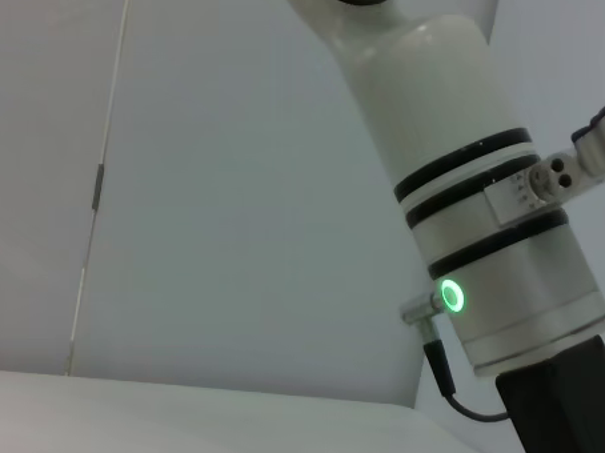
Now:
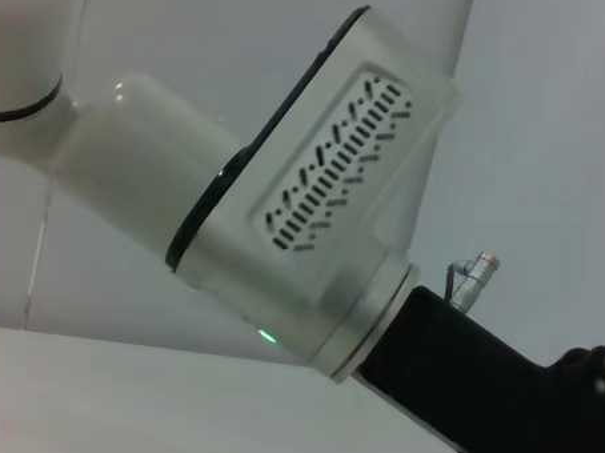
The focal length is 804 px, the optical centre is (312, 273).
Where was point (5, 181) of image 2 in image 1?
[47, 232]
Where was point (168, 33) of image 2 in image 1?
[197, 82]
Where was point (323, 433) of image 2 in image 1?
out of view
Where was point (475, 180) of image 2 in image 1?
hidden
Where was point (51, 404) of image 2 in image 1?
[99, 447]
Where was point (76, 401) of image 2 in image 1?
[123, 444]
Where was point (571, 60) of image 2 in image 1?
[592, 87]
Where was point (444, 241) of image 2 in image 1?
hidden
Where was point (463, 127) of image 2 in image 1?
hidden
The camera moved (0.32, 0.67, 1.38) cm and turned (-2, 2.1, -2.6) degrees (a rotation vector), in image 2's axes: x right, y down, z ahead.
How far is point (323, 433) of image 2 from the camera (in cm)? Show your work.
Same point in image 1: out of view, so can't triangulate
Depth ≈ 71.4 cm
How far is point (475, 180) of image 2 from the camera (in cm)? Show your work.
Same point in image 1: hidden, so can't triangulate
Depth ≈ 83.7 cm
